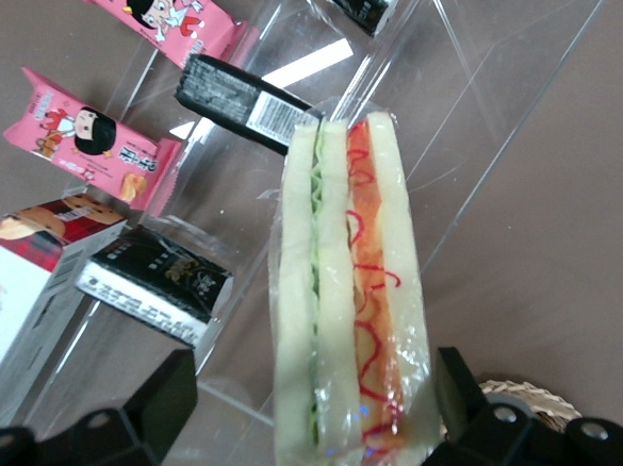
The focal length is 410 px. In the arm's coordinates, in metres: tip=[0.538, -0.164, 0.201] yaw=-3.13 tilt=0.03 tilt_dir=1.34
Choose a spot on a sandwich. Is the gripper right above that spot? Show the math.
Sandwich: at (345, 297)
Going straight down, the gripper lands at: (319, 352)
Gap right in the picture ~ 0.010 m
Gap up in the picture ~ 0.025 m
Picture right, in the arm's axes = (cos(yaw), sin(yaw)) = (cos(-3.13), sin(-3.13)) = (-1.000, -0.012)
Picture up, in the arm's axes = (-sin(yaw), cos(yaw)) = (0.012, -1.000)
Move = gap right * picture right + gap up * picture up = 0.010 * (-1.000, -0.012) + 0.025 * (0.012, -1.000) = (-0.010, -0.025) m
Goal = tip + move = (0.538, -0.164) + (-0.010, -0.025) = (0.528, -0.189) m
Length of the move = sqrt((-0.010)**2 + (-0.025)**2) = 0.027 m
Lined up (within 0.02 m)? 0.027 >= 0.02, so no
